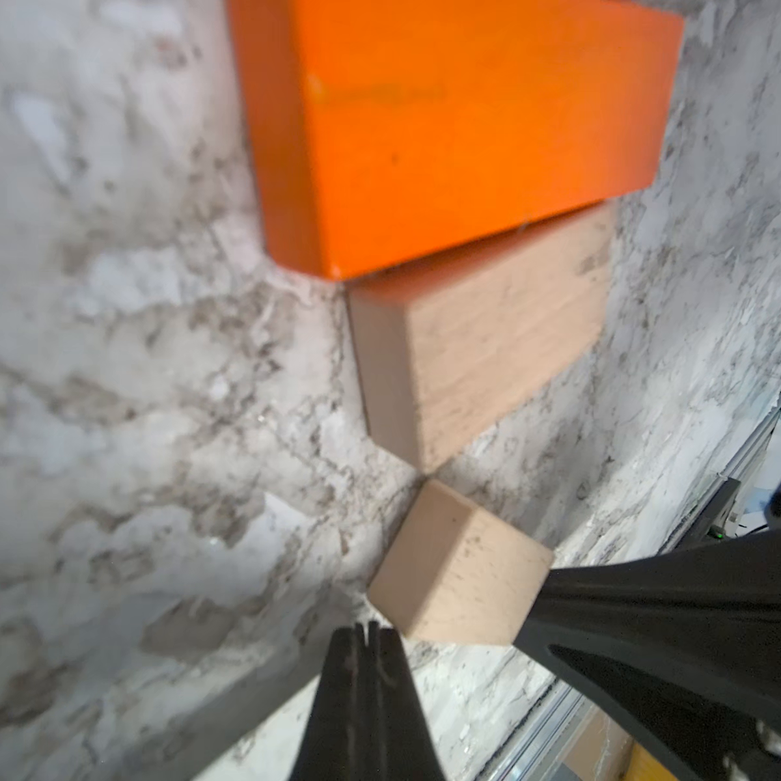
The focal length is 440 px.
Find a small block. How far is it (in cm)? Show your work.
Pixel: (461, 576)
Endpoints: (425, 639), (495, 516)
Apparent span = sqrt((495 - 425)^2 + (639 - 516)^2) = 142 px
Actual span: about 2.8 cm
Distance from the camera = focal length * actual span / apparent span = 440 * 2.8 / 142 = 8.7 cm
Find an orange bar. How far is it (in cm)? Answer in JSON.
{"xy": [443, 120], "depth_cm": 5.4}
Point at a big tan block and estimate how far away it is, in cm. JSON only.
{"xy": [469, 323], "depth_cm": 7.0}
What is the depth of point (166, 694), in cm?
7.2
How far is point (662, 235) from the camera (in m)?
0.145
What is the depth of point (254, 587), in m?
0.077
